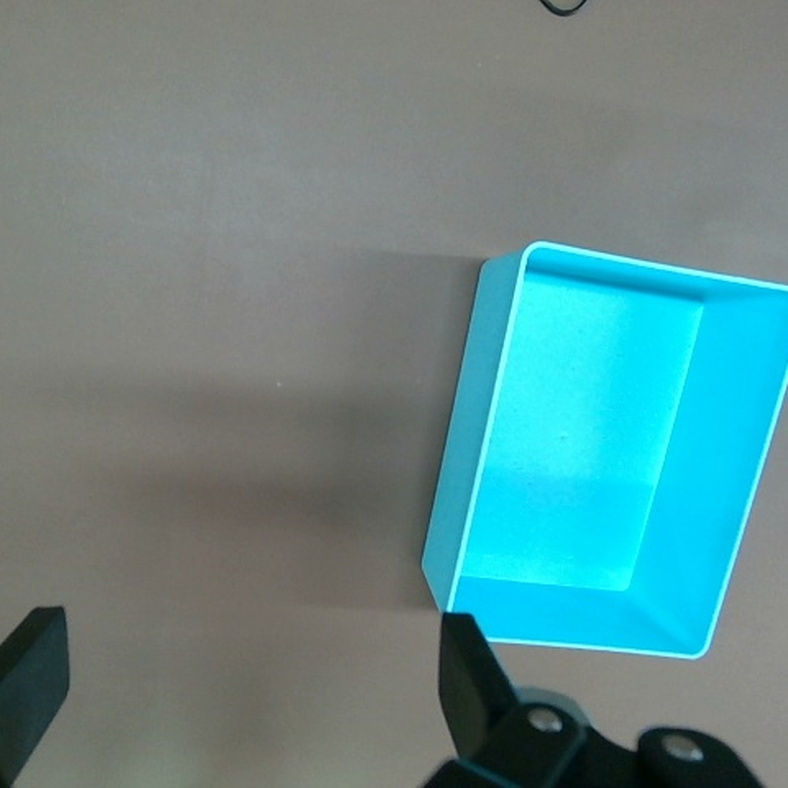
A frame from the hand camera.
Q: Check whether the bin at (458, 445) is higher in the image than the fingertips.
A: yes
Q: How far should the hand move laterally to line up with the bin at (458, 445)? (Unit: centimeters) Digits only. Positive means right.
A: 15.0
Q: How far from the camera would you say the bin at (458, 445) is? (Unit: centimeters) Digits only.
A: 54.9
